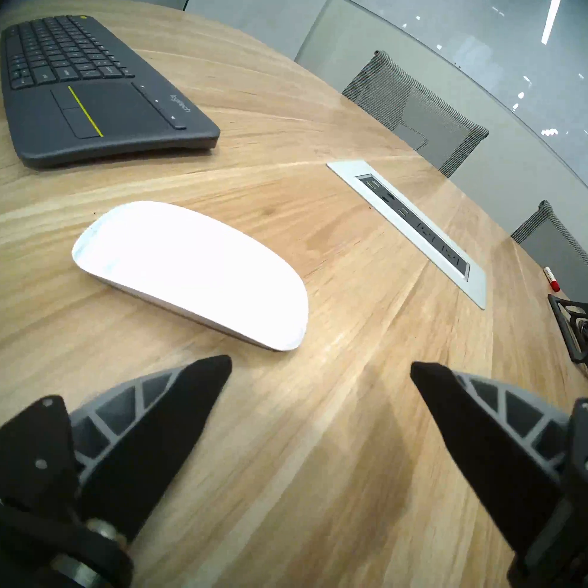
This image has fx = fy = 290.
**What's the camera's distance to the keyboard @ 82,97? Round it.**
about 6 inches

**How much does the white mouse measure along its longest side? Round it.**
about 4 inches

**The white mouse is how far from the camera? Round it.**
about 5 inches

